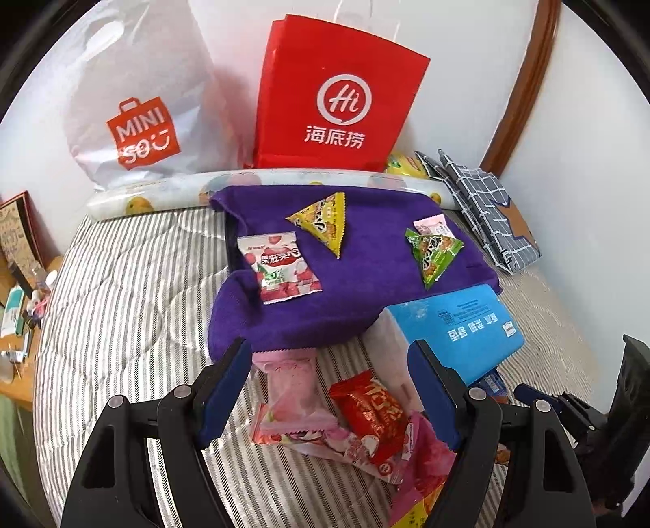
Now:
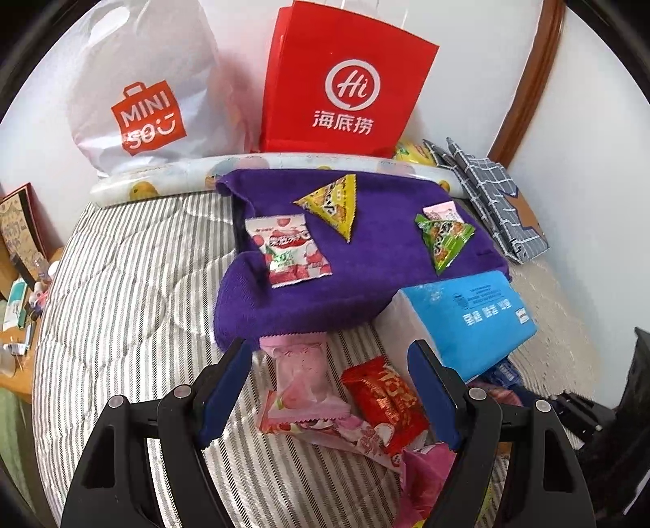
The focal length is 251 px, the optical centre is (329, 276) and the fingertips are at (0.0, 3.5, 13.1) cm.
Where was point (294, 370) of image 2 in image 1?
[284, 384]
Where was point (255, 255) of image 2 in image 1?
[247, 274]
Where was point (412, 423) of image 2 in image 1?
[398, 435]
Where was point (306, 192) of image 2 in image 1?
[297, 208]
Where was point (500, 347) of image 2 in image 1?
[486, 360]
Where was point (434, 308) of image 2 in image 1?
[419, 325]
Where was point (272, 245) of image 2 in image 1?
[264, 263]
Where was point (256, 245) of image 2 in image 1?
[248, 263]
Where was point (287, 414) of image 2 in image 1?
[278, 426]
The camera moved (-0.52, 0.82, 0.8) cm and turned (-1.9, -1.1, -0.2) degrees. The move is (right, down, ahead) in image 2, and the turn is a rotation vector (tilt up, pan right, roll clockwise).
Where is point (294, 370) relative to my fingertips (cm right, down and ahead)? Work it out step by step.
Same point in image 1: (284, 384)
Lens distortion: small
Corrected for the turn = (284, 384) rotated by (1.9, 1.1, 0.2) degrees = (289, 374)
Disparity in x = 289 - 294 = -5 px, too small to triangulate
Depth: about 15.2 cm
Right of the camera: about -2.3 cm
Down from the camera: about 6.0 cm
Offset = (right, down, depth) - fingertips = (-2.3, 6.0, 15.2) - (0.0, 3.5, 13.1) = (-2.3, 2.5, 2.1) cm
Would closing now pinch that exact spot? no
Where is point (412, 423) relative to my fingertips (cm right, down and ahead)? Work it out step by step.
Same point in image 1: (398, 435)
Lens distortion: too large to triangulate
Depth: about 14.3 cm
Right of the camera: about 5.6 cm
Down from the camera: about 10.0 cm
Offset = (right, down, depth) - fingertips = (5.6, 10.0, 14.3) - (0.0, 3.5, 13.1) = (5.6, 6.5, 1.2) cm
Would closing now pinch that exact spot? no
